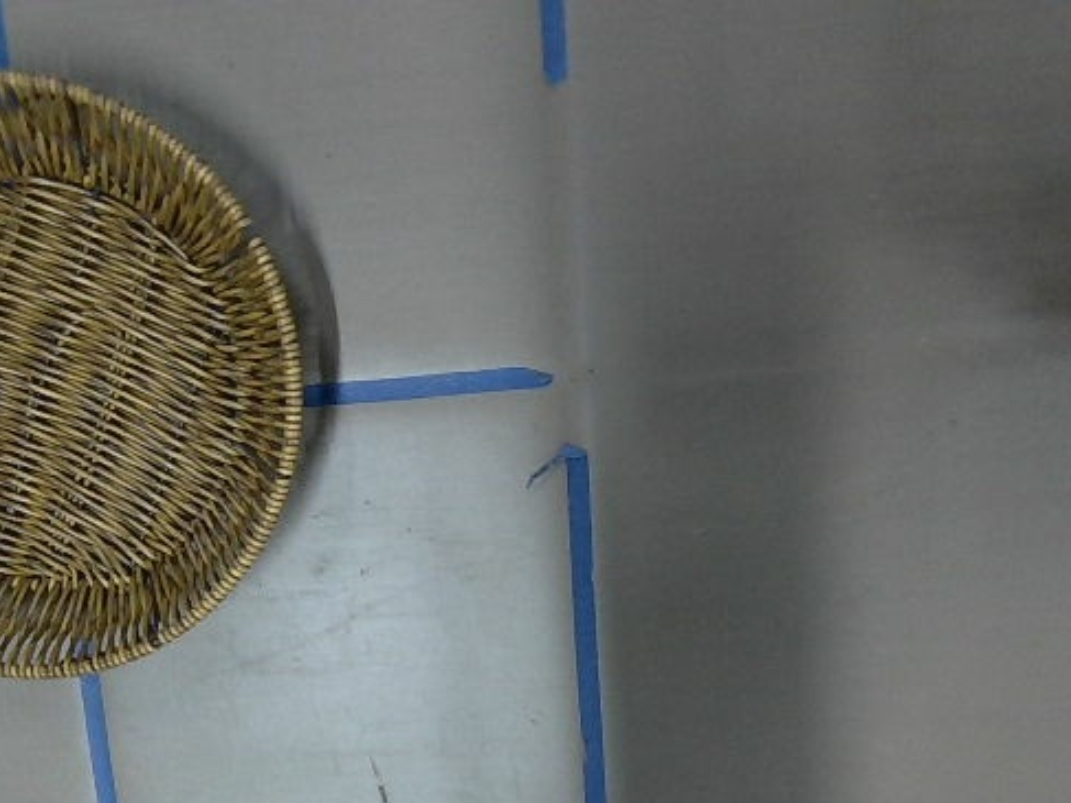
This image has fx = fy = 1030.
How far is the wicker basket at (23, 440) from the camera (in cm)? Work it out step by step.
Actual size ≈ 24.5 cm
Endpoints: (23, 75), (23, 676)
Apparent size = 676 - 75 = 601 px
Distance = focal length · actual size / apparent size = 1030 · 24.5 / 601 = 42.0 cm
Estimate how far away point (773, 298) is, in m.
0.429
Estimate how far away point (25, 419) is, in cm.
45.6
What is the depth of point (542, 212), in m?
0.429
